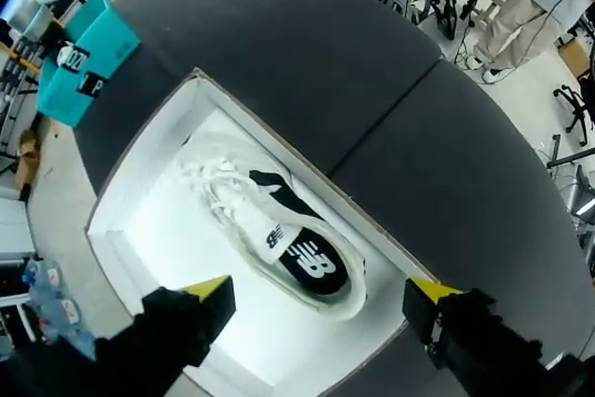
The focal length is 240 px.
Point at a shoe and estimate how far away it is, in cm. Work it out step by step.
Position in the image: (287, 242)
Opposite edges: (242, 254), (302, 200)
Size in pixels = sqrt((302 - 242)^2 + (254 - 200)^2) = 81 px
Physical size ≈ 8.2 cm
Distance = focal length * physical size / size in pixels = 240 * 8.2 / 81 = 24.3 cm
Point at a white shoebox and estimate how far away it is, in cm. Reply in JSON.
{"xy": [278, 356], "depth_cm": 28.9}
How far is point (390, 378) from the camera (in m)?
0.288
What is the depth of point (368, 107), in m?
0.330
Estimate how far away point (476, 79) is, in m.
1.153
